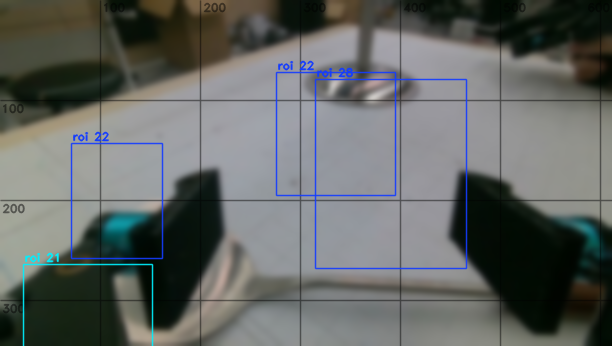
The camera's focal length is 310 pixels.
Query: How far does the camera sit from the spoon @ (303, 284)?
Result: Roughly 16.6cm from the viewpoint.
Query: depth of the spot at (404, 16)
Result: I'd estimate 372.3cm.
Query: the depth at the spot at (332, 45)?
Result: The spot at (332, 45) sits about 56.3cm away.
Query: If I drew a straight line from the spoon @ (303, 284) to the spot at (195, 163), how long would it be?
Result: Around 15.7cm.
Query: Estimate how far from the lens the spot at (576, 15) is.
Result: The depth is 36.7cm.
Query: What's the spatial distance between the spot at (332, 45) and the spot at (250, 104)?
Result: 27.2cm or so.
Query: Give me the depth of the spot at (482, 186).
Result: Somewhere near 8.8cm.
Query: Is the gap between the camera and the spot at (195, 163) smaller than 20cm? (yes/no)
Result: No
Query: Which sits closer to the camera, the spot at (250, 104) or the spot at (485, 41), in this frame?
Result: Looks like the spot at (250, 104).
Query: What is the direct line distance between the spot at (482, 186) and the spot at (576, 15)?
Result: They're about 43.1cm apart.
